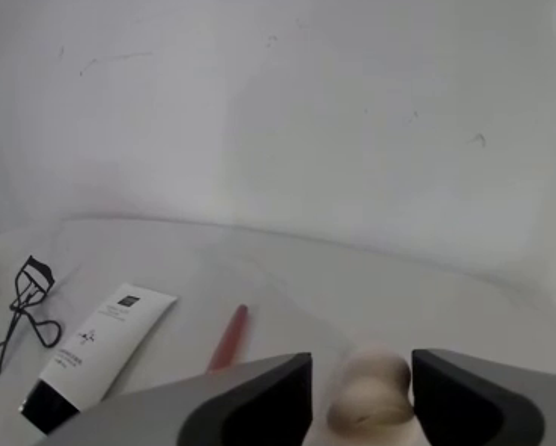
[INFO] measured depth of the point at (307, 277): 0.18 metres.
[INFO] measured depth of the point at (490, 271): 0.16 metres.
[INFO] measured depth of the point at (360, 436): 0.06 metres.
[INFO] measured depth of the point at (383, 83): 0.14 metres.
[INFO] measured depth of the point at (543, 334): 0.09 metres.
